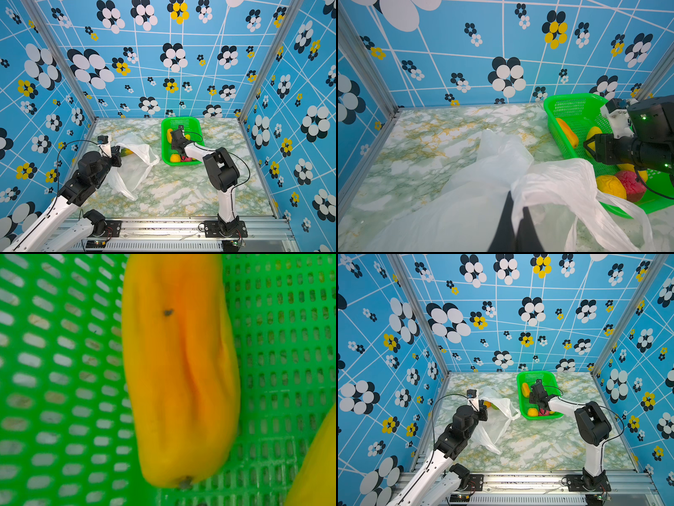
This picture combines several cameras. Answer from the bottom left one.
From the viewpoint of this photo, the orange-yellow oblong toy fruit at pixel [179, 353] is 0.132 metres away.
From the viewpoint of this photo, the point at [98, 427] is 0.153 metres away.
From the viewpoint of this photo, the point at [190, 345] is 0.132 metres away.
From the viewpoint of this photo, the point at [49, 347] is 0.138 metres away.
